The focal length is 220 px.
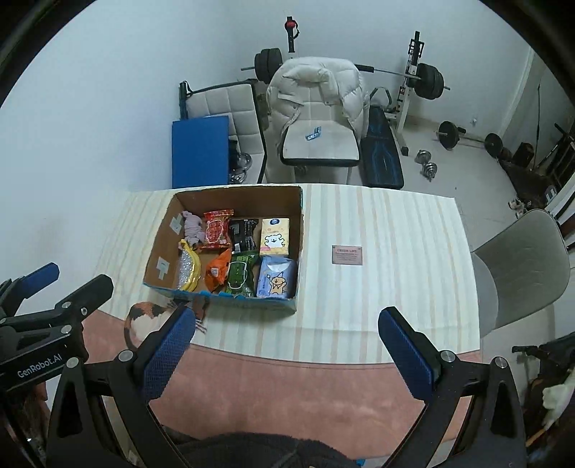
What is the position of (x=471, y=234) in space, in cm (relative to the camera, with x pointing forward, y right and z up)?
(123.2, 139.7, 7.3)

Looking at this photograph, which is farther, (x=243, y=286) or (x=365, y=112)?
(x=365, y=112)

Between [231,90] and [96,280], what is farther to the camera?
[231,90]

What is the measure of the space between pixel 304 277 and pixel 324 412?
31.2 centimetres

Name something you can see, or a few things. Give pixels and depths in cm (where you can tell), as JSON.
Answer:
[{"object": "open cardboard box", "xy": [300, 230]}, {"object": "grey chair", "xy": [521, 266]}, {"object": "small brown card", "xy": [346, 255], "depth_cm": 51.5}]

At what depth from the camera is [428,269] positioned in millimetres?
474

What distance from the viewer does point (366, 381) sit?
0.382m

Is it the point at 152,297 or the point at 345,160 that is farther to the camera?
the point at 345,160

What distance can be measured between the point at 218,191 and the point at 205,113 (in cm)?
75.1

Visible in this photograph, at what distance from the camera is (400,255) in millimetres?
499

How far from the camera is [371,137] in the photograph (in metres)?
1.487

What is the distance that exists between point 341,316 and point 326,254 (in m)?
0.151

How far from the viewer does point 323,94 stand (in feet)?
3.596

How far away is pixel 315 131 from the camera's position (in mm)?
1186

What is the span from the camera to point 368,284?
47.7 centimetres

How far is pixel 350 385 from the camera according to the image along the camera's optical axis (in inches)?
15.05

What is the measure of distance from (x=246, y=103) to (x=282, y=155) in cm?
34.3

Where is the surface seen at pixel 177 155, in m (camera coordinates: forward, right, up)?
(0.939, -0.533, 0.436)
